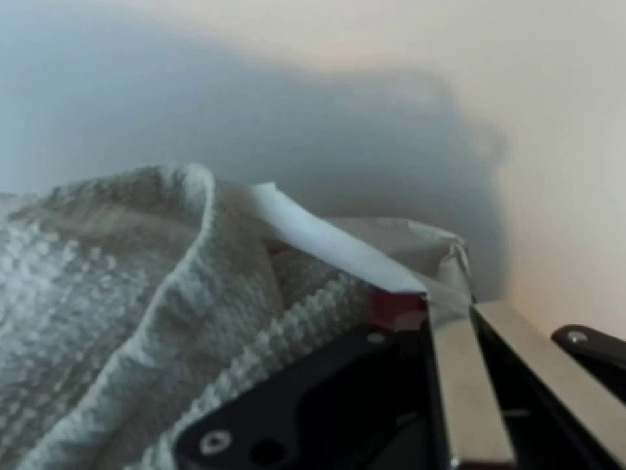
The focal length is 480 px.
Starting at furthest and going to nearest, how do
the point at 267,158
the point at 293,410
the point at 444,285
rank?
1. the point at 267,158
2. the point at 444,285
3. the point at 293,410

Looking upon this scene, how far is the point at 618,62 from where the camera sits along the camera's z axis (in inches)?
7.69

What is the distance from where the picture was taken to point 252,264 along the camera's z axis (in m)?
0.126

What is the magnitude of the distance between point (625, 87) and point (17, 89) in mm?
240

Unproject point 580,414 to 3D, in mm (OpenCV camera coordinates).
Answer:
(48, 32, 81)

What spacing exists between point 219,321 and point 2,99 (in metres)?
0.126

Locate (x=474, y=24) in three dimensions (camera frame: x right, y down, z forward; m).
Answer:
(0.065, -0.085, 0.188)

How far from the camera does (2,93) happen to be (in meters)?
0.180

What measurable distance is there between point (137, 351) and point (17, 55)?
12.9cm

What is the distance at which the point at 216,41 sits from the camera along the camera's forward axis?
0.598 ft

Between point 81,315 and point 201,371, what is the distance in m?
0.030

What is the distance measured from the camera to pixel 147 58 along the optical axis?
18.1cm

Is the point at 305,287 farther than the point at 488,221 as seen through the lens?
No

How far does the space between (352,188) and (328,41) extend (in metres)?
0.058

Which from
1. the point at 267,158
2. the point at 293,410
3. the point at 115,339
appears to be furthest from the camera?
the point at 267,158

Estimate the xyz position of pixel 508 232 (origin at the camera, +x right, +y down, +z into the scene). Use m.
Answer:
(0.086, -0.001, 0.203)

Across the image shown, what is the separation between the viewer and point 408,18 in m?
0.186

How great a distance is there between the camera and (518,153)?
19.8cm

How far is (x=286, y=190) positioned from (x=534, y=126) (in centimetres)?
10.8

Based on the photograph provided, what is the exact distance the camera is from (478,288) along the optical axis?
206 millimetres

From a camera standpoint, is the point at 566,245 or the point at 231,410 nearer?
the point at 231,410

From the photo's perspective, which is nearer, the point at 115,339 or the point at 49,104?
the point at 115,339

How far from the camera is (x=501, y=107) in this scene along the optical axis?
19.4cm
